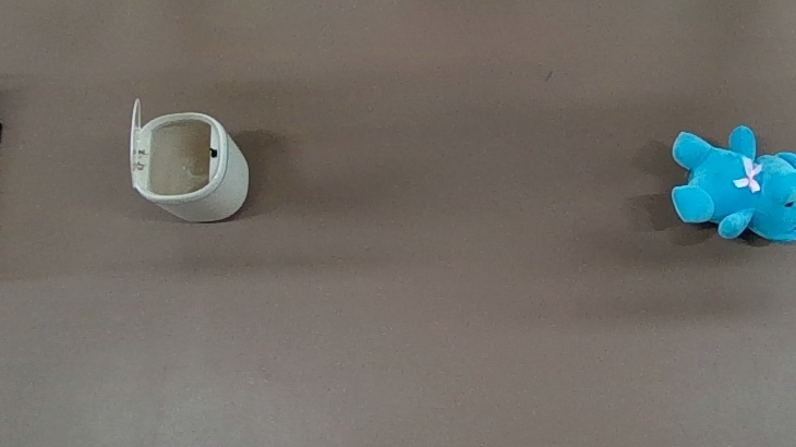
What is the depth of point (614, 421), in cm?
100.2
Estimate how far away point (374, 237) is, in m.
1.101
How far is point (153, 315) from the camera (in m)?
1.069
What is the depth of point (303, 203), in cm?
112.3
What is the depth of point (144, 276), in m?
1.093
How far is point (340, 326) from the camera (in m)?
1.058
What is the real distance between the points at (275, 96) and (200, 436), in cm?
53.2
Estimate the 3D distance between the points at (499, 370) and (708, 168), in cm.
42.1
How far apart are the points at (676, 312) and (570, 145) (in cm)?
30.0
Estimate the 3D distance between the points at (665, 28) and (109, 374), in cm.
102.4
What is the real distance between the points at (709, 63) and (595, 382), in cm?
55.3
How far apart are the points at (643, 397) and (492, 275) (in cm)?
27.4
